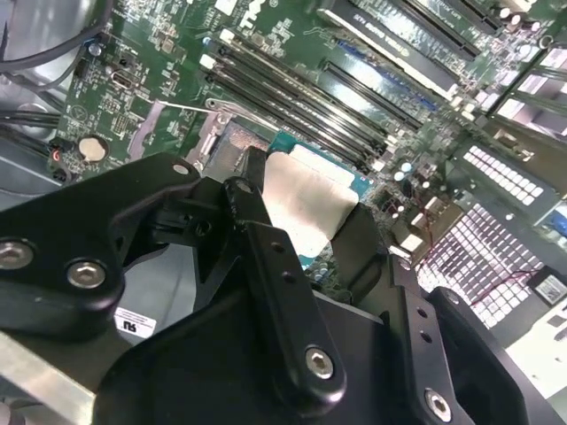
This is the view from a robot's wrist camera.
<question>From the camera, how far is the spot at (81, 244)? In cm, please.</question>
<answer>6.5 cm or so.</answer>
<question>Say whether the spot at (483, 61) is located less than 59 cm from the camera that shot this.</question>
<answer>Yes.</answer>
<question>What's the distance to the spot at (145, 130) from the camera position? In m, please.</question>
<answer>0.220 m.</answer>
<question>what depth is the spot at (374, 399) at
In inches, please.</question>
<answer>Its depth is about 2.7 in.</answer>
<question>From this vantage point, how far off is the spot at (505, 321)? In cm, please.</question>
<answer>Somewhere near 20.3 cm.</answer>
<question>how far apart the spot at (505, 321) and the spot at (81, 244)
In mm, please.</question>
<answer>Approximately 225 mm.</answer>
